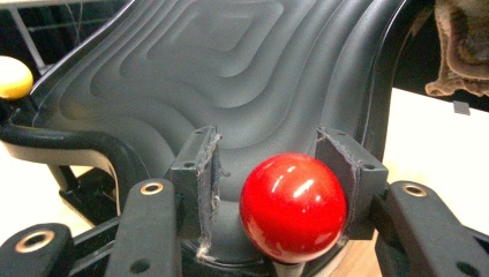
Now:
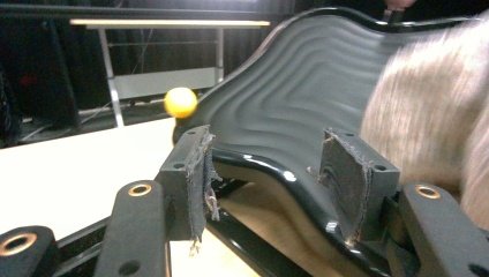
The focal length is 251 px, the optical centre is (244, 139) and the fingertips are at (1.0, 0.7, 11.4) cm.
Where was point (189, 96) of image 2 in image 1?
[20, 68]
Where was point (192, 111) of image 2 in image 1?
[27, 87]
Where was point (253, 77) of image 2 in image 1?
[115, 39]
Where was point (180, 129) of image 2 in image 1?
[18, 113]
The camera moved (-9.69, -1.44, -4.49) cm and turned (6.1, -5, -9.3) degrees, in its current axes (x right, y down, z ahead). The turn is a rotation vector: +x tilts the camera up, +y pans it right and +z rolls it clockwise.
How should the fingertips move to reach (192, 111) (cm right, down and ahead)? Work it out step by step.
Same point in image 1: (27, 87)
Lens distortion: small
With the camera's turn undone = (27, 87) rotated by (-6.1, 5, 9.3) degrees = (75, 87)
Shift in x = 75 - 192 = -117 px
Pixels from centre = 75 - 244 = -169 px
Depth = (focal length × move right - pixels from centre × move ahead) / shift = (251 × (-9.69) - (-169) × (-4.49)) / (-117) = (-2432.19 - 758.81) / (-117) = -3191 / (-117) = 27.3 cm
Right of the camera = (x - centre x) × depth / focal length = (192 - 244) × 27.3 / 251 = -5.7 cm
Down from the camera = (y - centre y) × depth / focal length = (111 - 139) × 27.3 / 251 = -3.0 cm
From the fingertips = (right, down, depth) - fingertips = (-5.7, -3.0, 27.3) - (1.0, 0.7, 11.4) = (-6.7, -3.7, 15.9) cm
Would the fingertips close on that exact spot? no
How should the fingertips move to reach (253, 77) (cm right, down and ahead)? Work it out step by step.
Same point in image 1: (115, 39)
Lens distortion: small
With the camera's turn undone = (115, 39) rotated by (-6.1, 5, 9.3) degrees = (160, 56)
Shift in x = 160 - 253 = -93 px
Pixels from centre = 160 - 244 = -84 px
Depth = (focal length × move right - pixels from centre × move ahead) / shift = (251 × (-9.69) - (-84) × (-4.49)) / (-93) = (-2432.19 - 377.16) / (-93) = -2809.35 / (-93) = 30.2 cm
Right of the camera = (x - centre x) × depth / focal length = (253 - 244) × 30.2 / 251 = 1.1 cm
Down from the camera = (y - centre y) × depth / focal length = (77 - 139) × 30.2 / 251 = -7.5 cm
From the fingertips = (right, down, depth) - fingertips = (1.1, -7.5, 30.2) - (1.0, 0.7, 11.4) = (0.1, -8.2, 18.8) cm
Would the fingertips close on that exact spot? no
